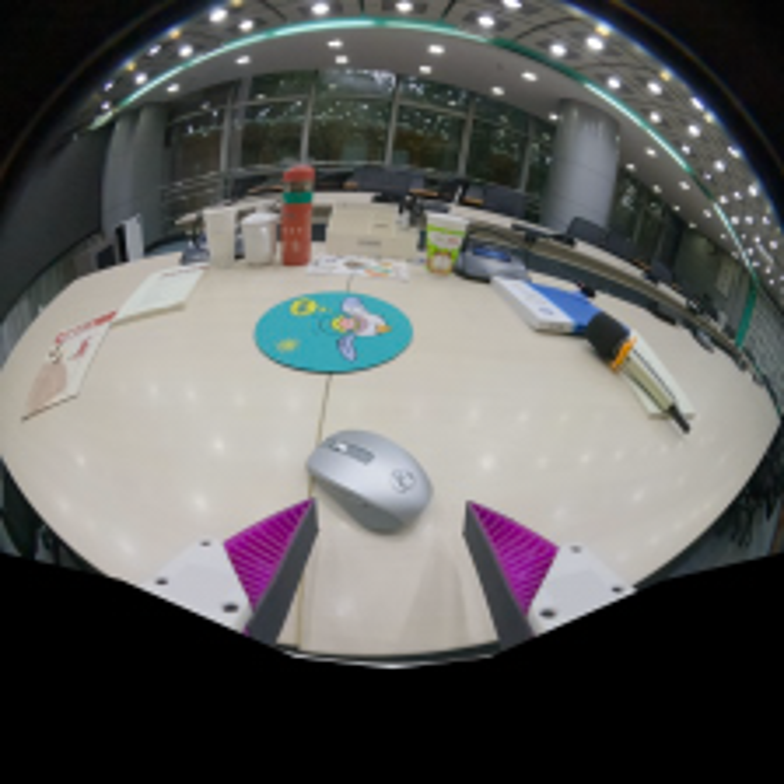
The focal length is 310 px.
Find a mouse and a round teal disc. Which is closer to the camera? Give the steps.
Mouse: at (372, 477), depth ≈ 20.5 cm
Round teal disc: at (327, 330), depth ≈ 40.0 cm
Compare the depths: 20.5 < 40.0
Closer to the camera: mouse
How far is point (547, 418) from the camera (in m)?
0.324
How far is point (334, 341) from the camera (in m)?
0.384
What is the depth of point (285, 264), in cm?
59.0
